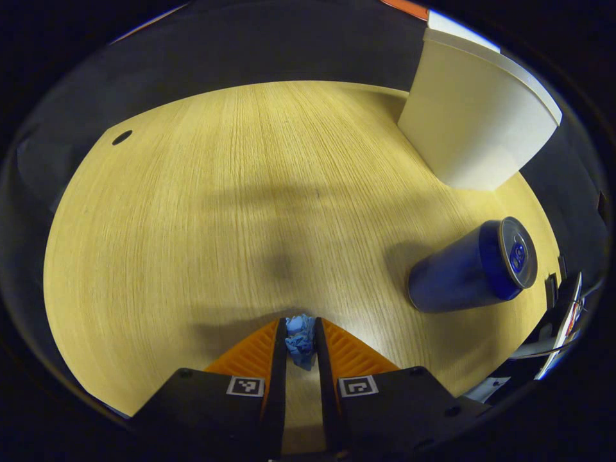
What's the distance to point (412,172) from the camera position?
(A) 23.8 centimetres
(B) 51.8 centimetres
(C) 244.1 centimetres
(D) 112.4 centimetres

A

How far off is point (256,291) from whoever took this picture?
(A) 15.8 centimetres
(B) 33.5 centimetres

A

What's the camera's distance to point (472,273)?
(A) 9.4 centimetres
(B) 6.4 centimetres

A

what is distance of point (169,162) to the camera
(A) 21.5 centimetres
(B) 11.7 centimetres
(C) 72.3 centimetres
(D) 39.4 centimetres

A

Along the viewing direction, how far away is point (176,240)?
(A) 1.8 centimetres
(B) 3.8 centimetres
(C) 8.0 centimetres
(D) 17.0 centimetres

D

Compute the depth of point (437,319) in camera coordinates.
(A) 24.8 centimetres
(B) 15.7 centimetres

B

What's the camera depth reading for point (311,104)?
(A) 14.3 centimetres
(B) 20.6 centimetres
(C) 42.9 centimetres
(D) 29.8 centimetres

D

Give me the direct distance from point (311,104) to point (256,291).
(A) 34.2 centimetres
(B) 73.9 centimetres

A

